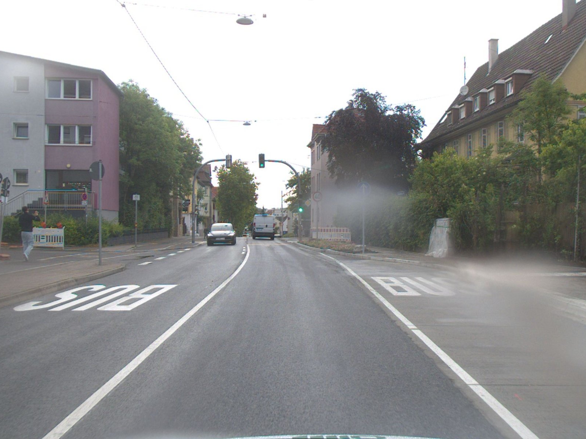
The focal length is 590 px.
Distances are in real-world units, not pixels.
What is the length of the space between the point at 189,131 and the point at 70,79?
2137cm

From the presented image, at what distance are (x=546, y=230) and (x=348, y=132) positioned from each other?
2752 centimetres

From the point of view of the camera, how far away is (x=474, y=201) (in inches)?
870

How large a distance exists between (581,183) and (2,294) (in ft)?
51.1

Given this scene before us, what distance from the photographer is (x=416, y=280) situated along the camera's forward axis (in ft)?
49.7

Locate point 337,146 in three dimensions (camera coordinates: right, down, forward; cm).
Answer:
(350, -547, 4604)

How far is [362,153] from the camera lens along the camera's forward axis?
43.3 metres

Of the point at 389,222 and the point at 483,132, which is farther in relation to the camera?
the point at 483,132

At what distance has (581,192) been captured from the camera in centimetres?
1746

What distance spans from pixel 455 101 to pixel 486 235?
30466 mm

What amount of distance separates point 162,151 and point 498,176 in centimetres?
2676

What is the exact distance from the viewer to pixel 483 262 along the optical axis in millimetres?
19745

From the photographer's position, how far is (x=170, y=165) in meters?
43.3

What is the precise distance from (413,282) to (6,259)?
15.9 meters

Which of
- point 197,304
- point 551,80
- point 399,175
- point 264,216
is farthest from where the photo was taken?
point 264,216

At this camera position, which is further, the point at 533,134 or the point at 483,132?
the point at 483,132

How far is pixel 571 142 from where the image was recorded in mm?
17702

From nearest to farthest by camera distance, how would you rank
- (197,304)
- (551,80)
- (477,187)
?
1. (197,304)
2. (477,187)
3. (551,80)

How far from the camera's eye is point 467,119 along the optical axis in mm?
40635

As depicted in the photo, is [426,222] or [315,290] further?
[426,222]

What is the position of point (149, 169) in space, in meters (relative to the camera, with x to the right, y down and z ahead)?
(-11.13, -3.72, 46.32)

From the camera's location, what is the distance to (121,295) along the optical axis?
12.1 m

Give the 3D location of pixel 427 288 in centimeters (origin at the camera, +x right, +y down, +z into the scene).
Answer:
(301, 148, 1313)
